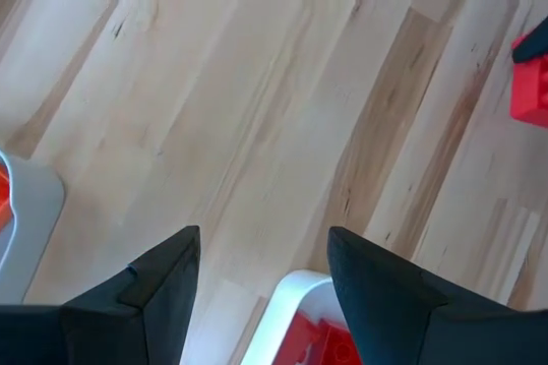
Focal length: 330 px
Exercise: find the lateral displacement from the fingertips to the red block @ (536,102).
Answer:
7.5 in right.
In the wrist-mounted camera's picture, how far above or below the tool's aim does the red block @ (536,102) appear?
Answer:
1.3 in up.
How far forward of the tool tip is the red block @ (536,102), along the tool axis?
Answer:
5.1 in.
